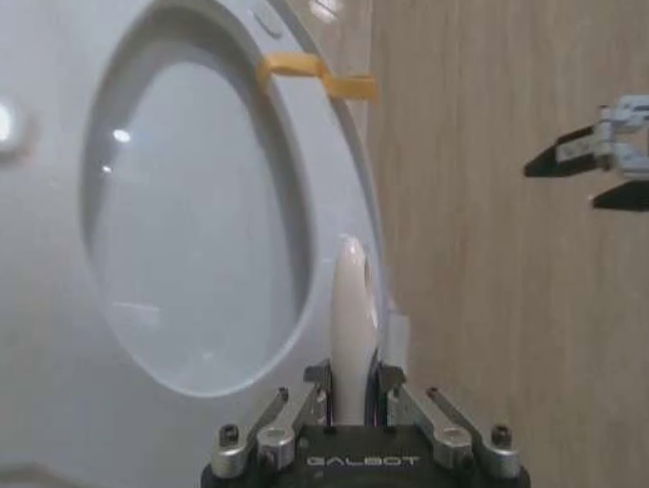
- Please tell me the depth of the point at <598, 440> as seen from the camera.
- 50.8 cm
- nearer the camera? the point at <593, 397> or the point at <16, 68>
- the point at <16, 68>
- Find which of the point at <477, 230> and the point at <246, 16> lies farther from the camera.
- the point at <477, 230>
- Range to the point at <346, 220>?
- 42.8 cm
